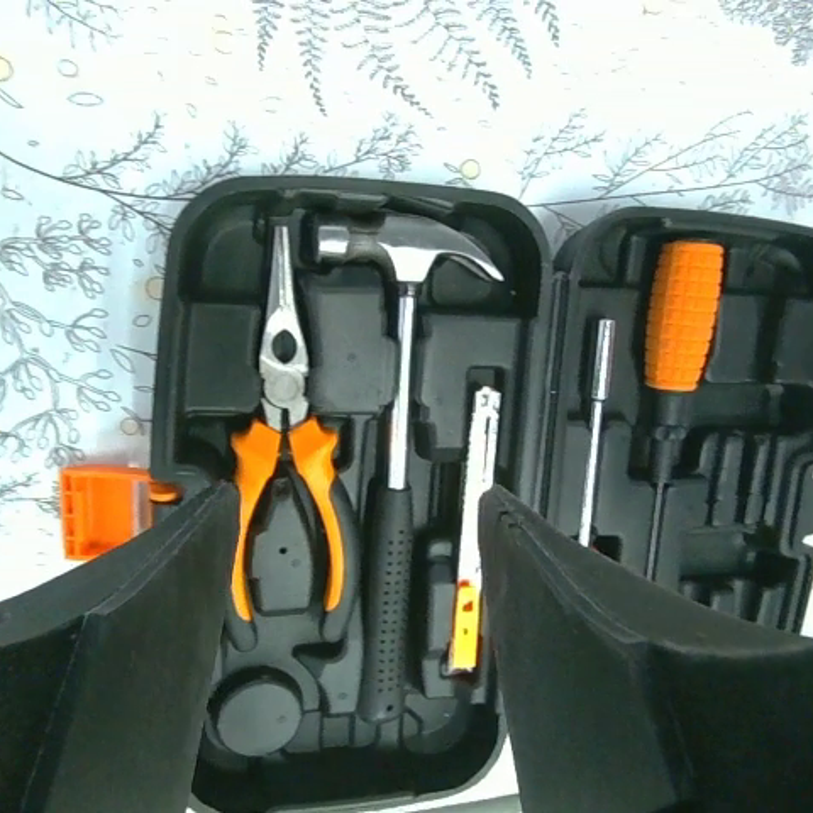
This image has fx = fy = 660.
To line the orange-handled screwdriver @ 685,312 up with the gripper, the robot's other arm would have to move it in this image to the left.
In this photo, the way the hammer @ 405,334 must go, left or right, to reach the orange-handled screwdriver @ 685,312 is right.
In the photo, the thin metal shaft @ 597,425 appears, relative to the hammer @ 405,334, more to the right.
